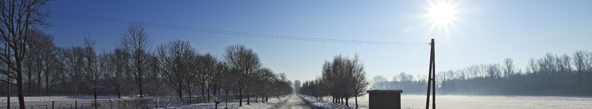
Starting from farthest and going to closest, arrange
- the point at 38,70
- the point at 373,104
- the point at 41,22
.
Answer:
1. the point at 38,70
2. the point at 373,104
3. the point at 41,22

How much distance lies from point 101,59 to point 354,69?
1392 inches

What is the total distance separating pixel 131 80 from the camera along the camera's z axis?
5481cm

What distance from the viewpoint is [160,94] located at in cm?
6969

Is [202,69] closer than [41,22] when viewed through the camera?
No

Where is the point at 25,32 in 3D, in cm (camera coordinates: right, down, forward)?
(-1406, -115, 1541)

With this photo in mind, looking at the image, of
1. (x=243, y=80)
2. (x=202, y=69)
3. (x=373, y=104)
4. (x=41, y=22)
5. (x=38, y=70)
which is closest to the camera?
(x=41, y=22)

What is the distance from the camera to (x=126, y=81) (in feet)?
151

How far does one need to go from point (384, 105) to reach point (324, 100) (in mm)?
54339

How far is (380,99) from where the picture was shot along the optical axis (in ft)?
75.2

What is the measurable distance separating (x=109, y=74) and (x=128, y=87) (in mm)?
14705

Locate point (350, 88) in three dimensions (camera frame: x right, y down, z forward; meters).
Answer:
(6.56, 4.02, 35.53)

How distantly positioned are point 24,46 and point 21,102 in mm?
2850

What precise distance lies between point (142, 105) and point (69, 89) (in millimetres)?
54521

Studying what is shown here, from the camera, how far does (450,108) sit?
36.1 meters

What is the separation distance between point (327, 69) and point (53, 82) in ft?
192

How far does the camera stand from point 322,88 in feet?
165

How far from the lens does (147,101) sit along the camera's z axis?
81.3 ft

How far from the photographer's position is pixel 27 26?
15.7 meters

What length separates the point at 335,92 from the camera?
40.3 metres

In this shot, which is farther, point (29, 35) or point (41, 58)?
point (41, 58)

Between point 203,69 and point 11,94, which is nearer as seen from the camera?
point 203,69

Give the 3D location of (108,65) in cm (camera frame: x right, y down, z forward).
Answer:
(-2539, 143, 4009)
